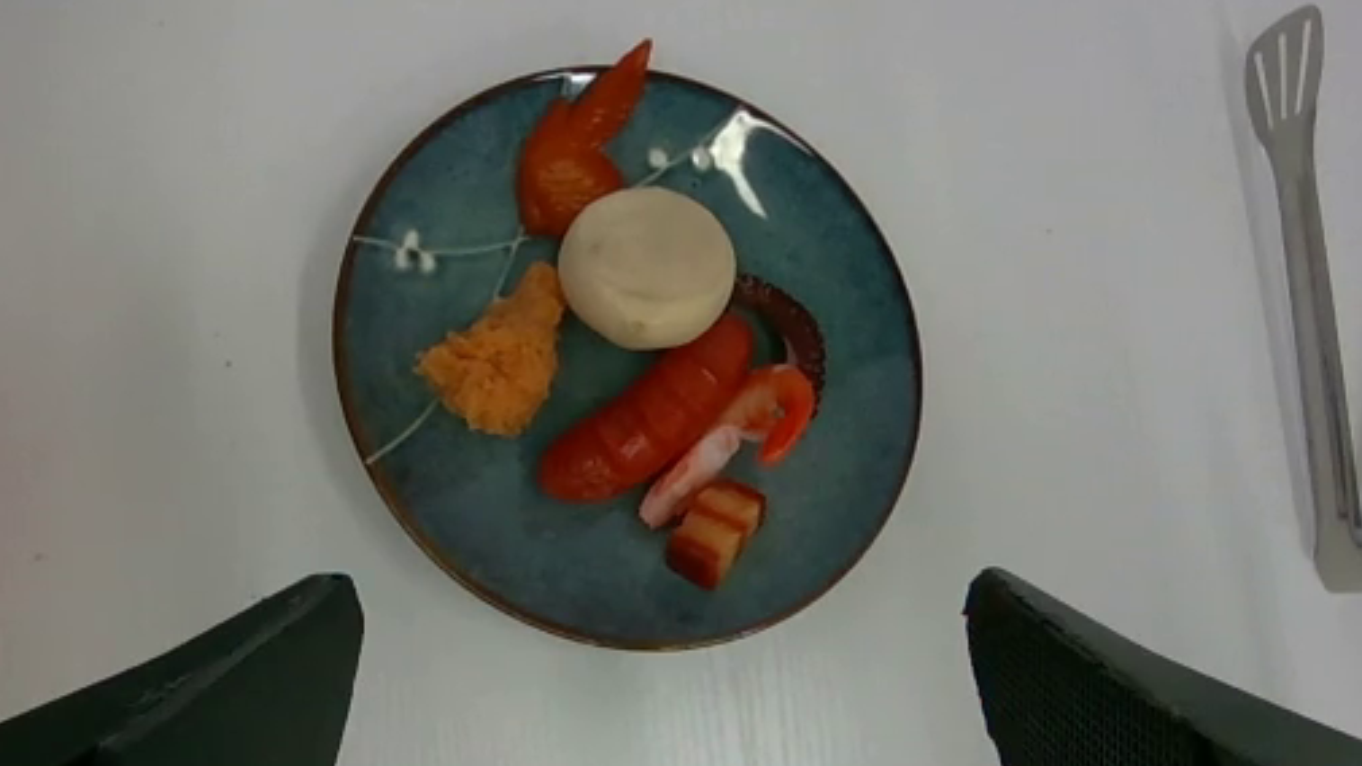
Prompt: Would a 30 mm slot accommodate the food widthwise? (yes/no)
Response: No

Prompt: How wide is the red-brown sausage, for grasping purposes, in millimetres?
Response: 29 mm

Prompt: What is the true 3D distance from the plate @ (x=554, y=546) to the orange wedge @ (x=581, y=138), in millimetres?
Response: 144 mm

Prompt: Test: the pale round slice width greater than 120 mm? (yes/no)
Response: No

